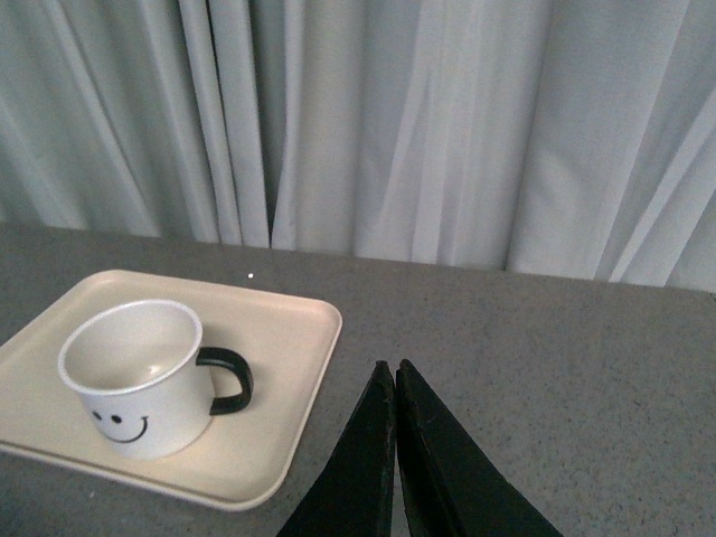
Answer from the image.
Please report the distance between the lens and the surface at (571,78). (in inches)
15.5 in
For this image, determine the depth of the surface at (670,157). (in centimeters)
41.0 cm
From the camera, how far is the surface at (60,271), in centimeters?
55.4 cm
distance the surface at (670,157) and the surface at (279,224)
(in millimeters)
426 mm
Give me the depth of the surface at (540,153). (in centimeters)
44.8 cm
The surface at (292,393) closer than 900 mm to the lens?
yes
